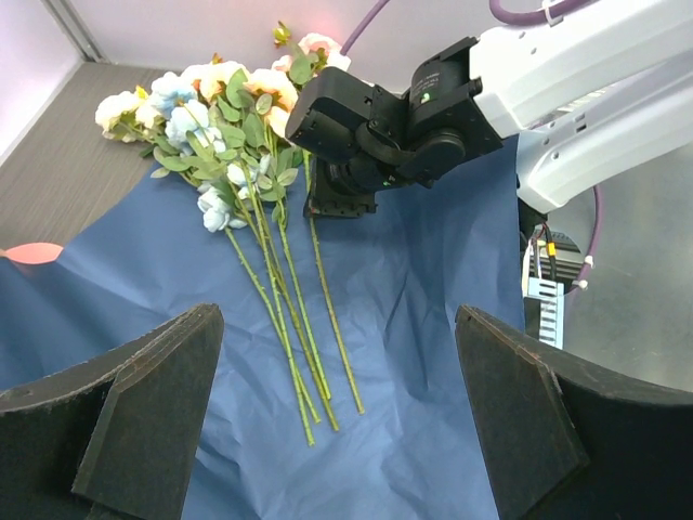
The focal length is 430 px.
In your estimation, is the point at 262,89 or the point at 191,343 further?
the point at 262,89

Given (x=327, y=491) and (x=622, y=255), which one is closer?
(x=327, y=491)

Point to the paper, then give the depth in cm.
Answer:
(434,324), 42.1 cm

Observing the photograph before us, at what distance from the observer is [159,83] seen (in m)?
0.550

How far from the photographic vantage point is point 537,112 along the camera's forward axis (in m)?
0.291

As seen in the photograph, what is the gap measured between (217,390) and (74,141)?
1.604 feet

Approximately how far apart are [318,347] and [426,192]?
0.206 metres

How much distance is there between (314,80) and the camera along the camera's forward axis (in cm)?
33.5

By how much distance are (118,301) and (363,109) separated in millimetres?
361

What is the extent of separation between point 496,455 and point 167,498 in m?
0.085

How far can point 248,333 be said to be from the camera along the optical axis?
0.489m

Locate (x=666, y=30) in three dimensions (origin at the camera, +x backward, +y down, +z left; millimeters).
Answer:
(-238, -131, -180)

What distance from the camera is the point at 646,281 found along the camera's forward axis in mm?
476

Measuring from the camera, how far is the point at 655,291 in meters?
0.470

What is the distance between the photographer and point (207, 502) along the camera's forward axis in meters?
0.363

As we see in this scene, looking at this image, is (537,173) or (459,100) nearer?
(459,100)

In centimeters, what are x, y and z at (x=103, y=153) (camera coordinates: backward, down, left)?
(-64.9, -16.8, 37.6)

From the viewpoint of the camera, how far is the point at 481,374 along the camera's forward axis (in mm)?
124
